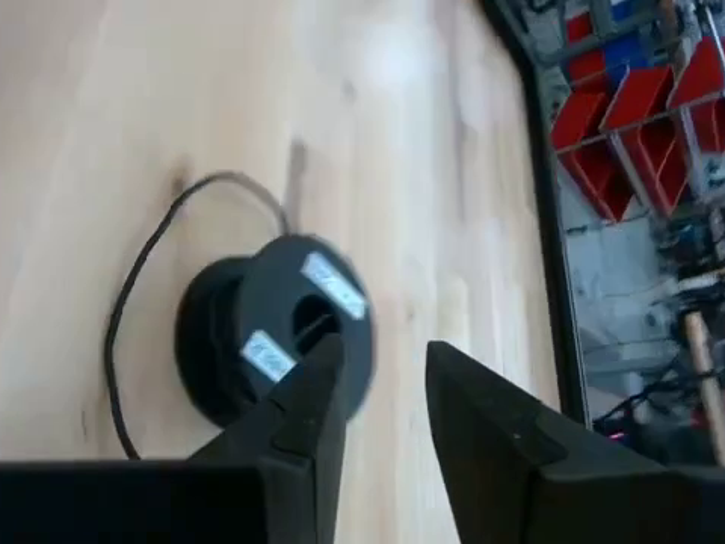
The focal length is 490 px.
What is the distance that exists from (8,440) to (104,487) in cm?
11.3

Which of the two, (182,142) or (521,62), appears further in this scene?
(521,62)

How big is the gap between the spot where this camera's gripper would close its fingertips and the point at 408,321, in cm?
17.2

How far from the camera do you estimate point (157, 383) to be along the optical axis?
0.498 ft

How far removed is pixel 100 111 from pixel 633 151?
327.5 centimetres

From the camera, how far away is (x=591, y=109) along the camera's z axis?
2910mm

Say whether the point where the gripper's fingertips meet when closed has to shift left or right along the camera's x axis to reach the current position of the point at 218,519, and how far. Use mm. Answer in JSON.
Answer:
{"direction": "left", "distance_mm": 16}

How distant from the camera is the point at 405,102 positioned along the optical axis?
0.336 meters

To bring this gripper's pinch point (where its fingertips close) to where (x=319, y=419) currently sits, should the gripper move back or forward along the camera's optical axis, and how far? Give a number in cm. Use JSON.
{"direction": "back", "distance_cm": 4.2}

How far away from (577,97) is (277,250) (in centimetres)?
334.1

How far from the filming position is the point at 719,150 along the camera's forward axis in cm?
292.4

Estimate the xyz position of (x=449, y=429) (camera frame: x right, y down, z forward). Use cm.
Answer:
(1.5, 2.8, 8.7)

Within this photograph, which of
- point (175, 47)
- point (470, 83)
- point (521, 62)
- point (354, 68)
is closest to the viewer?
point (175, 47)

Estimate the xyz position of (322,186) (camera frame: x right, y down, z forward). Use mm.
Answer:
(-20, -42, 242)

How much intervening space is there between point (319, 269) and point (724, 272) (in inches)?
174.64

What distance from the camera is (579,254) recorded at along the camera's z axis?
13.185 ft

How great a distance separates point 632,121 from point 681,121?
0.828 feet

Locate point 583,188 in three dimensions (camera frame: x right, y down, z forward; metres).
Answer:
(1.445, -0.549, 3.246)

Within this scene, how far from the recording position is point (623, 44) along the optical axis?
2.990 metres

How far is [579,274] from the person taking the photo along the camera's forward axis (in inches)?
156.39

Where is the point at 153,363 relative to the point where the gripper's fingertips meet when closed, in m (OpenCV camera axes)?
(-0.073, 0.010, 0.042)

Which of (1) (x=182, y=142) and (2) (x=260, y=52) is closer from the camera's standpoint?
(1) (x=182, y=142)

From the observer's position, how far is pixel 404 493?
242 mm

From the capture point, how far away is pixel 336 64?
27.6cm

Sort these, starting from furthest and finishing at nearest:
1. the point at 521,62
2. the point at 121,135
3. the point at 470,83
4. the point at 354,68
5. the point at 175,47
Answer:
the point at 521,62 > the point at 470,83 > the point at 354,68 > the point at 175,47 > the point at 121,135

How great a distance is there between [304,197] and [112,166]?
92 mm

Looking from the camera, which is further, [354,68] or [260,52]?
[354,68]
